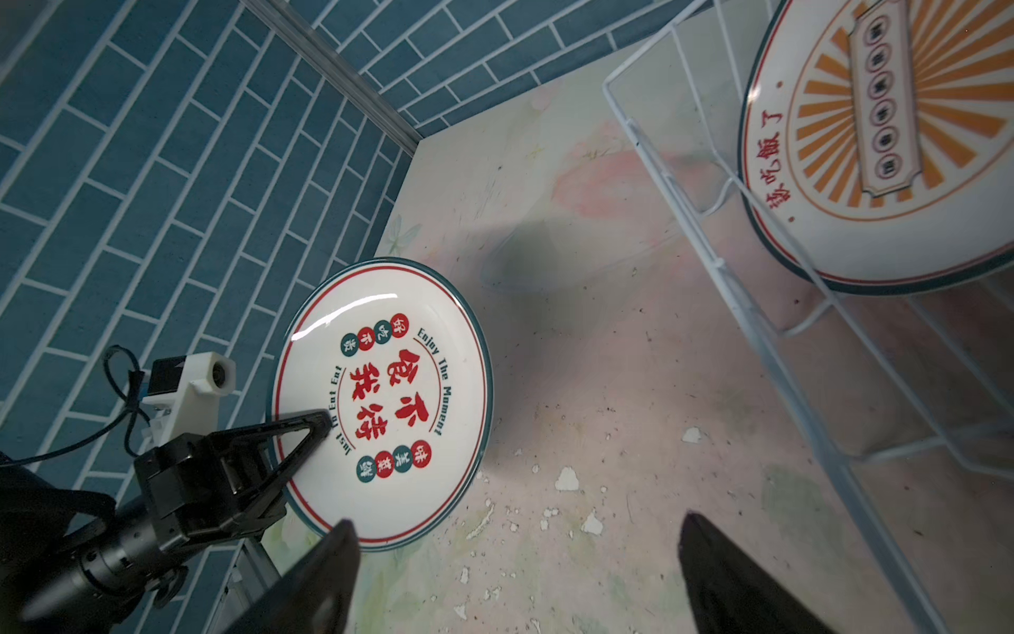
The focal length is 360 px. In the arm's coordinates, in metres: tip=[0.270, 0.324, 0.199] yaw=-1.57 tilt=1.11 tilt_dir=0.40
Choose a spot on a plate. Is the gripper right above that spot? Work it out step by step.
Plate: at (385, 357)
Where the gripper would land: (694, 539)
Offset right in the picture ≈ -0.166 m
Offset up in the picture ≈ 0.117 m
Picture right, in the arm's axes = (cos(yaw), sin(yaw)) = (cos(-1.57), sin(-1.57)) = (0.001, -1.000)
Picture up, in the arm's axes = (-sin(yaw), cos(yaw)) = (1.000, 0.001)
Move = offset right * picture right + offset up * picture up = -0.166 * (0.001, -1.000) + 0.117 * (1.000, 0.001) = (0.117, 0.166) m
Goal = tip + move = (0.270, 0.324) + (0.117, 0.166) = (0.387, 0.490) m
Distance to move = sqrt(0.117^2 + 0.166^2) = 0.203 m
Lined up (within 0.02 m)? 0.203 >= 0.02, so no
